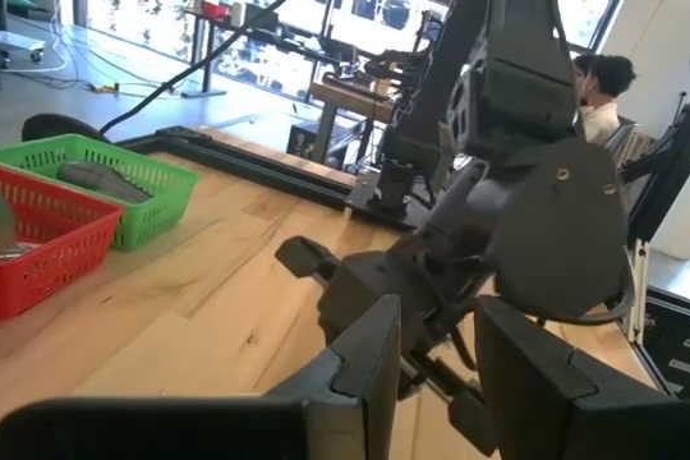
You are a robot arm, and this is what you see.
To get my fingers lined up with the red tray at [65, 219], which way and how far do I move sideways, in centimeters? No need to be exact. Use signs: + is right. -31
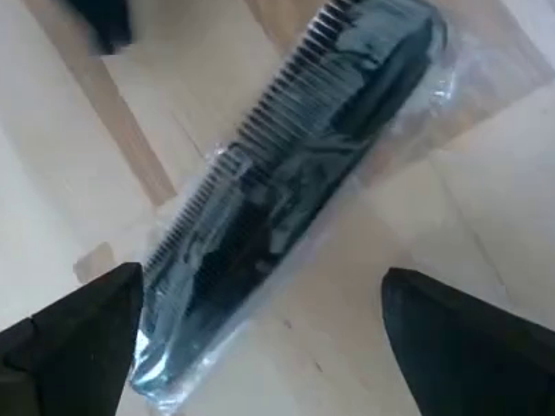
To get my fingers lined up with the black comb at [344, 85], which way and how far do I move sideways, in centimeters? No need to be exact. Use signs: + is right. +2
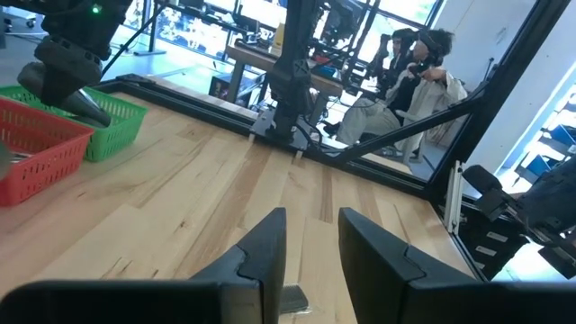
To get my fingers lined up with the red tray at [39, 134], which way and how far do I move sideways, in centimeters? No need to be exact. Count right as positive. -32
